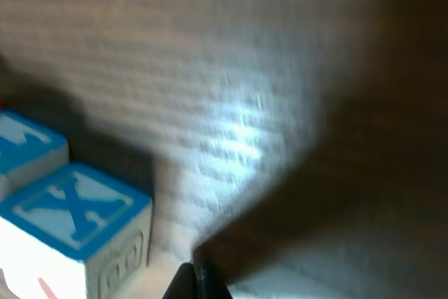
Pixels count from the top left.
width of the squared-up cube at pixel (82, 213)? Measure in centimetres.
Answer:
4cm.
How far is the squared-up cube at pixel (82, 213) from where the picture was taken? Measure in centimetres.
Answer:
8cm.
